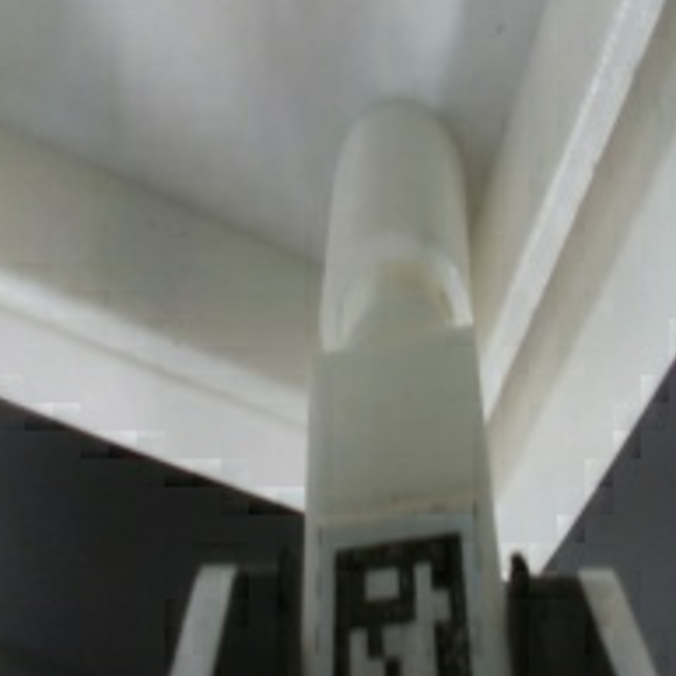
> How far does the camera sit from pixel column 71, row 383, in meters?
Depth: 0.139m.
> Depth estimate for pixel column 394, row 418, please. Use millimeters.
Close to 80mm.
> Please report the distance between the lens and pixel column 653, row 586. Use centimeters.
Approximately 20.1cm.
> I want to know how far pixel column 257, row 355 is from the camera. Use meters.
Roughly 0.135m from the viewpoint.
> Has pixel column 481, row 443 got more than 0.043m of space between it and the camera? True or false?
true
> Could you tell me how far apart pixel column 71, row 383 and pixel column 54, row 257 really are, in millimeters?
My estimate is 18mm.
